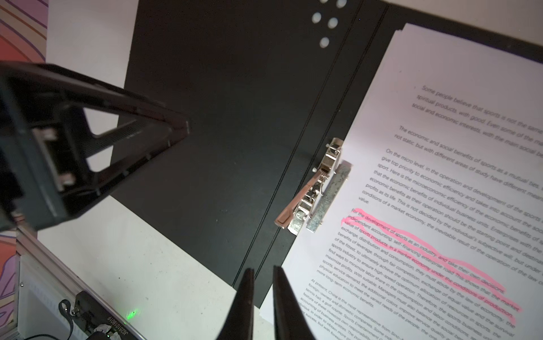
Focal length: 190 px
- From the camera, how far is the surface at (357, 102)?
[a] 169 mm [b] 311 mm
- a
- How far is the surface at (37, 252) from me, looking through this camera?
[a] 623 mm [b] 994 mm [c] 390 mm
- c
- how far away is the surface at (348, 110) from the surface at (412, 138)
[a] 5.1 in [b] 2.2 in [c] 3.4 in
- b
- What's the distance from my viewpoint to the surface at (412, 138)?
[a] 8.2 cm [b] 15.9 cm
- b
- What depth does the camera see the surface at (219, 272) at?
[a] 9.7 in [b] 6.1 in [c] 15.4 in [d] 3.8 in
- a
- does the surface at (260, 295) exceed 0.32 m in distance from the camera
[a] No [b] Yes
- a
